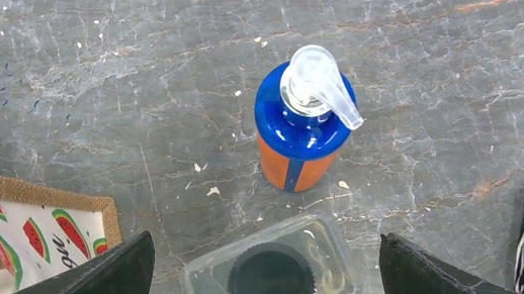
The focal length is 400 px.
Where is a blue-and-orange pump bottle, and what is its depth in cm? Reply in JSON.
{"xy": [307, 115], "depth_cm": 18.5}
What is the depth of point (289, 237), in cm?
16.5
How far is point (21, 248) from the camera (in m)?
0.199
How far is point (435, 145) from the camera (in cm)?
34.3
